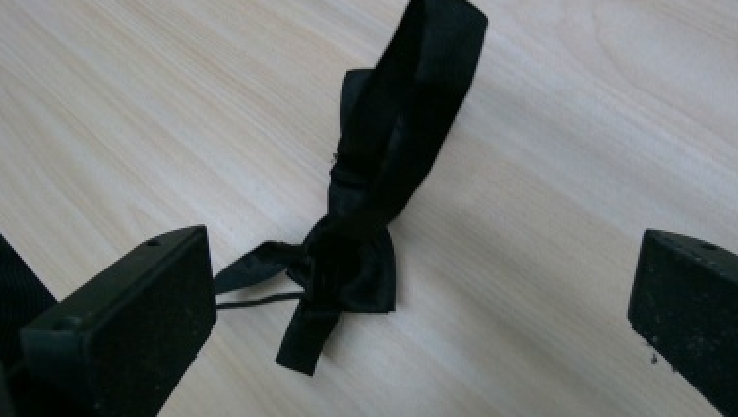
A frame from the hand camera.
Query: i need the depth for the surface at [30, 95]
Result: 25.3 centimetres.
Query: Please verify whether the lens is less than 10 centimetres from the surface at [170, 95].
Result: no
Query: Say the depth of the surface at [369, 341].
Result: The surface at [369, 341] sits about 17.3 centimetres away.
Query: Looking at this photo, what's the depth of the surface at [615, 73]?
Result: It's roughly 16.0 centimetres from the lens.
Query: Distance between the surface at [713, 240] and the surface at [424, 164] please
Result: Looks like 11.2 centimetres.
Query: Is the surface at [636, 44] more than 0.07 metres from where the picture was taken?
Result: yes
